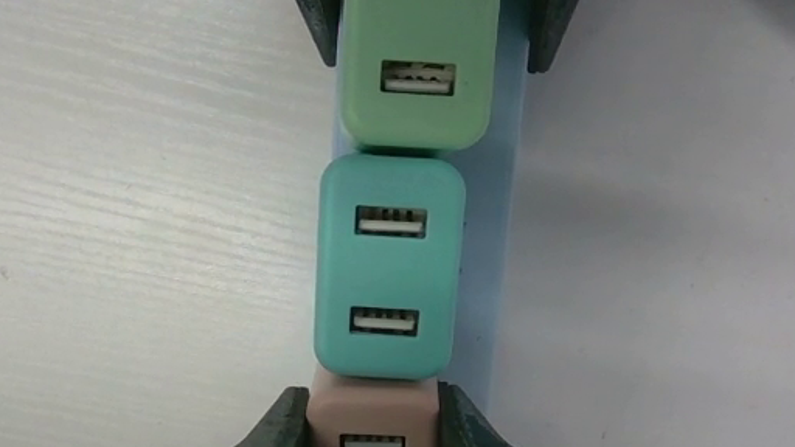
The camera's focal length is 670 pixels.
[INFO] grip width for the teal cube-shaped plug at (390, 196): 2.5 cm
[INFO] the teal cube-shaped plug at (390, 196) depth value: 11.7 cm
[INFO] the teal cube-shaped plug at (390, 196) real-world length: 3.9 cm
